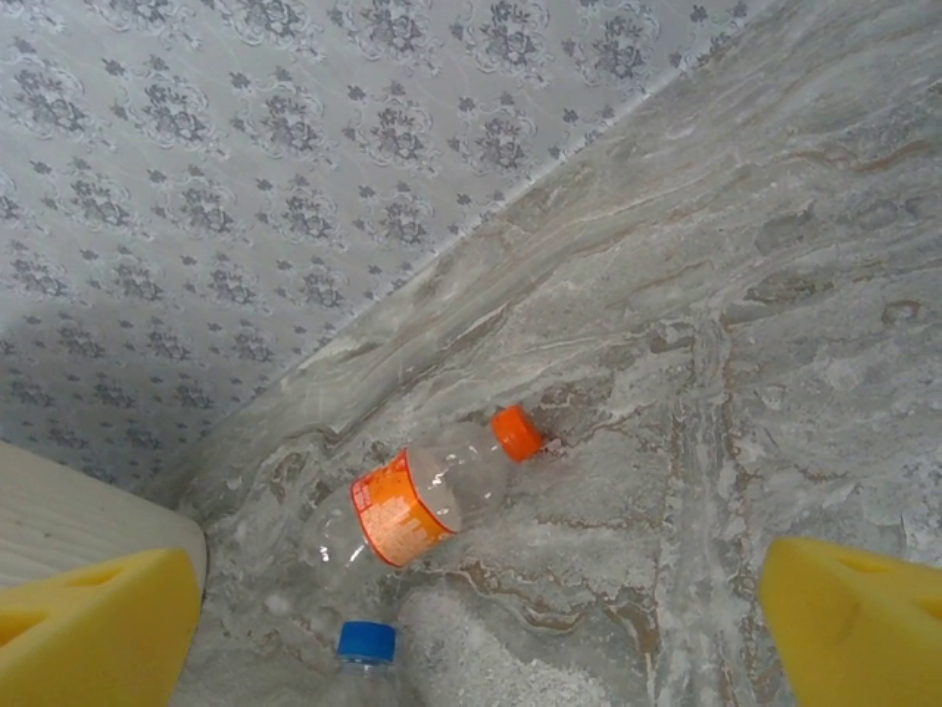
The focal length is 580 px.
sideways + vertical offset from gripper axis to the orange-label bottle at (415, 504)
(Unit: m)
Aligning the claw with the orange-label bottle at (415, 504) in the end effector's frame takes 0.032 m left and 0.140 m down.

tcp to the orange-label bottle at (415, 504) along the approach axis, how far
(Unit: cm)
18.4 cm along the approach axis.

